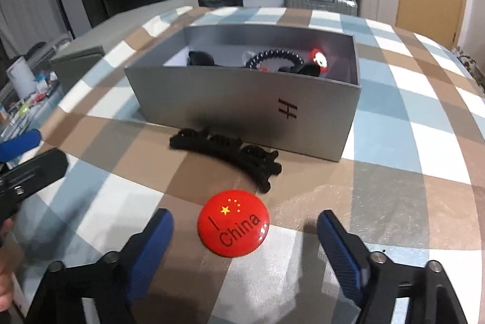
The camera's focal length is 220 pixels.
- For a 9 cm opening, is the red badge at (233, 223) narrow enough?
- yep
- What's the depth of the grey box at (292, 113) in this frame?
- 13.3 cm
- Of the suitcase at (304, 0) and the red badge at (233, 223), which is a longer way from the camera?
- the suitcase
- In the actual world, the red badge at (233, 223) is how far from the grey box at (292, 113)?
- 7.6 cm
